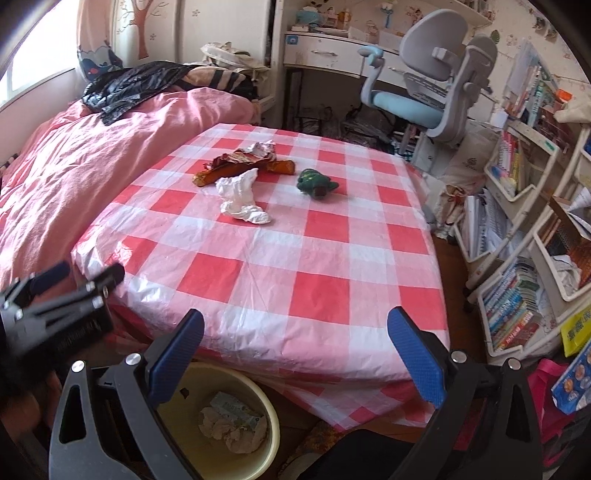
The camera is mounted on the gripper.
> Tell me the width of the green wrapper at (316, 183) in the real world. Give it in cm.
5.6
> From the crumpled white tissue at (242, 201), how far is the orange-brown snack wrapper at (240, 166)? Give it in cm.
8.4
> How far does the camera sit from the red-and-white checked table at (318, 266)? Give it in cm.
23.9
